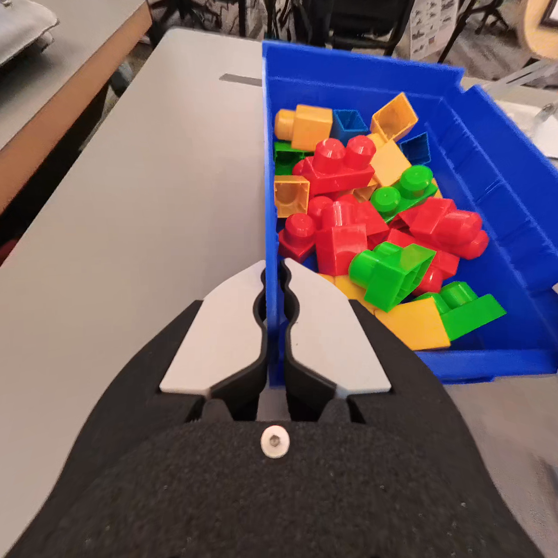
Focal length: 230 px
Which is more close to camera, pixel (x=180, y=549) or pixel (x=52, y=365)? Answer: pixel (x=180, y=549)
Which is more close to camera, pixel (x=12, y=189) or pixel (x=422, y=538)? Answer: pixel (x=422, y=538)
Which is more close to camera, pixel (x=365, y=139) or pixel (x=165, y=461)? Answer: pixel (x=165, y=461)
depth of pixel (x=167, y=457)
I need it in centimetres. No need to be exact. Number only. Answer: 5
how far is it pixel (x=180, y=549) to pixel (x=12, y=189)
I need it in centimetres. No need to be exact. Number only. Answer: 33
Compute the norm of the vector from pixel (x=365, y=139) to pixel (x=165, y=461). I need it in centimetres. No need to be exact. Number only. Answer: 25
